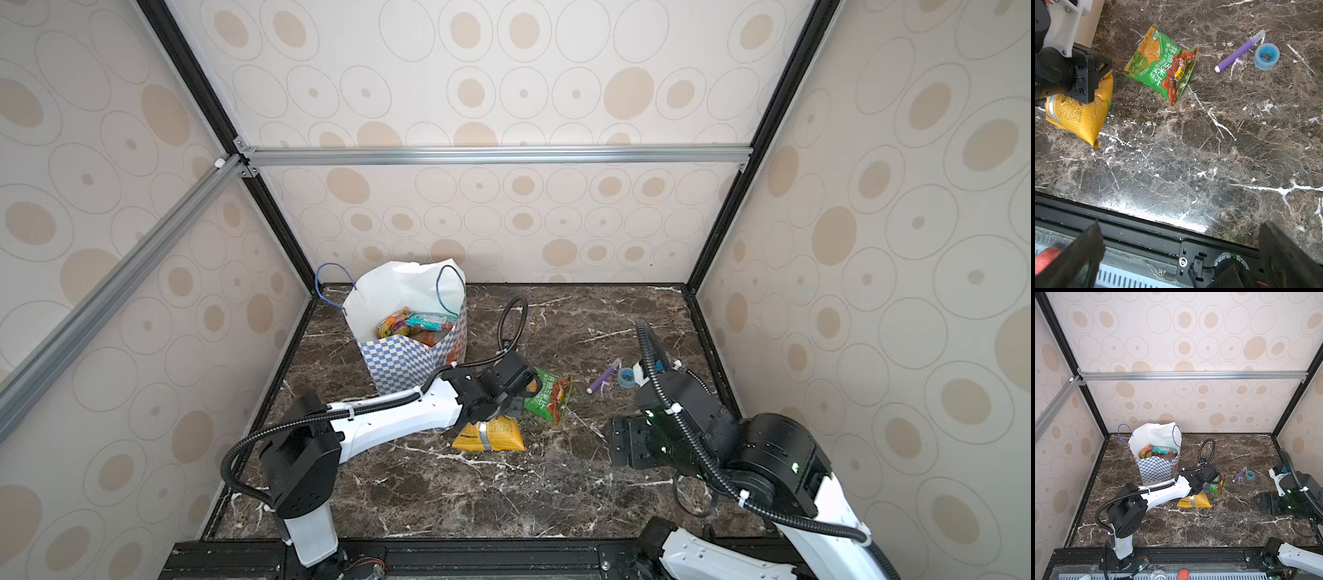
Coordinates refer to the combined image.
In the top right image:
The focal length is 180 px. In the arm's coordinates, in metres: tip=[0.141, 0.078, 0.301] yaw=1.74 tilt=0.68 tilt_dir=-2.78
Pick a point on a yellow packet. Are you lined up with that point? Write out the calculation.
Yellow packet: at (1081, 113)
Where the gripper would land, going straight down: (1203, 184)
Gap right in the image: about -0.184 m
Gap up in the image: about 0.107 m
Image right, in the arm's axes = (cos(yaw), sin(yaw)) = (cos(1.74), sin(1.74)) = (-0.168, 0.986)
Image up, in the arm's axes = (-sin(yaw), cos(yaw)) = (-0.986, -0.168)
Move = gap right * image right + gap up * image up = -0.184 * (-0.168, 0.986) + 0.107 * (-0.986, -0.168) = (-0.075, -0.199) m
Target = tip + move = (0.141, 0.078) + (-0.075, -0.199) = (0.066, -0.121) m
Length of the move = sqrt((-0.075)^2 + (-0.199)^2) = 0.213 m
Lined up (within 0.02 m)? 0.213 >= 0.02, so no
